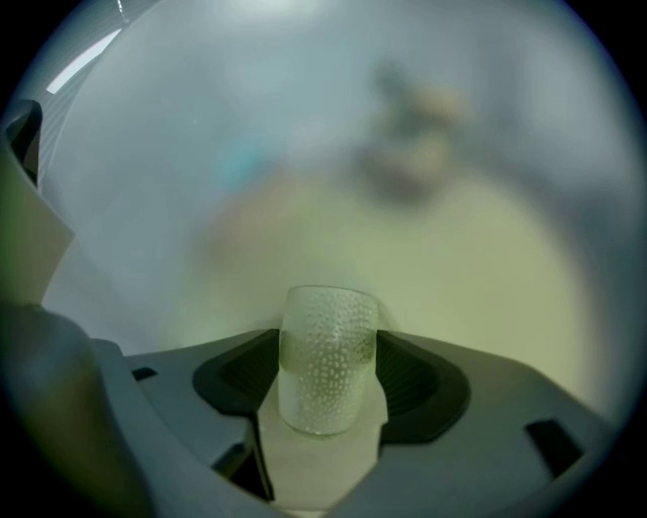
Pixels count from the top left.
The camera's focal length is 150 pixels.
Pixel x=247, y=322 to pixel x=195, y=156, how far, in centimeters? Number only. 41.1
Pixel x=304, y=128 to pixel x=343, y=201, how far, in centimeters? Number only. 21.9
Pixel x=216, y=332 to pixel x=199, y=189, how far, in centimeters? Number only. 29.4
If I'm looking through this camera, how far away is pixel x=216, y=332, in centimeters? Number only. 21.7
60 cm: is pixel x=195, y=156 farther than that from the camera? nope
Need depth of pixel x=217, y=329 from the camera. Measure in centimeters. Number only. 21.8
